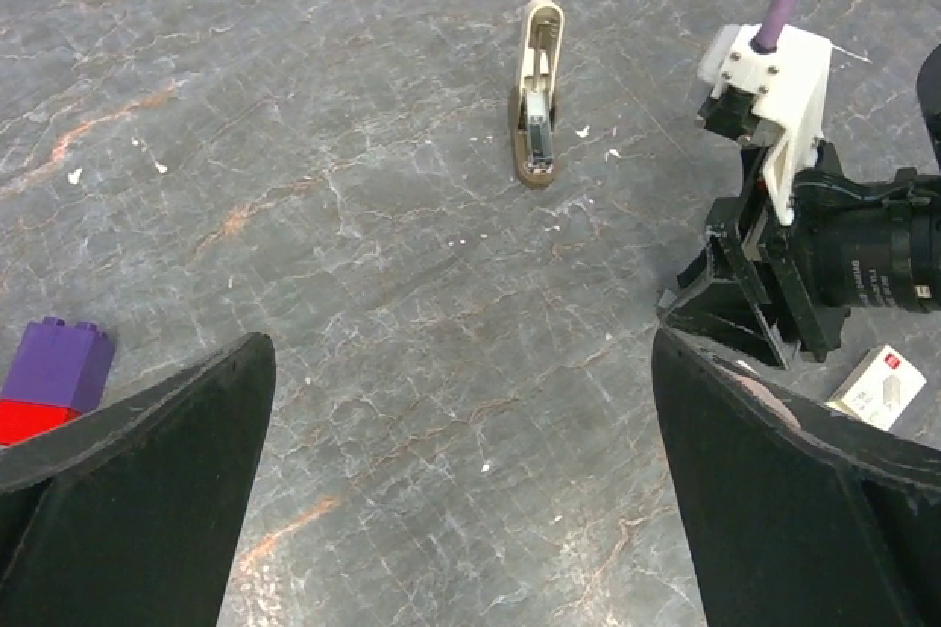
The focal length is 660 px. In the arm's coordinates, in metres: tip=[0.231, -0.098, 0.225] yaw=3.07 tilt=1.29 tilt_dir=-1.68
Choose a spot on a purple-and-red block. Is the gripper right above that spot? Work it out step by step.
Purple-and-red block: at (53, 387)
Where the gripper would land: (411, 462)
Offset right in the picture: about -0.170 m
Offset up in the picture: about 0.028 m
Picture right, in the arm's axes = (cos(yaw), sin(yaw)) = (cos(3.07), sin(3.07)) = (-0.997, 0.072)
Picture up, in the arm's axes = (-sin(yaw), cos(yaw)) = (-0.072, -0.997)
Move = offset right * picture right + offset up * picture up = -0.170 * (-0.997, 0.072) + 0.028 * (-0.072, -0.997) = (0.167, -0.040) m
New position = tip + move = (0.231, -0.098) + (0.167, -0.040) = (0.398, -0.138) m
Length of the move = sqrt(0.167^2 + (-0.040)^2) = 0.172 m
Lined up (within 0.02 m)? 0.172 >= 0.02, so no
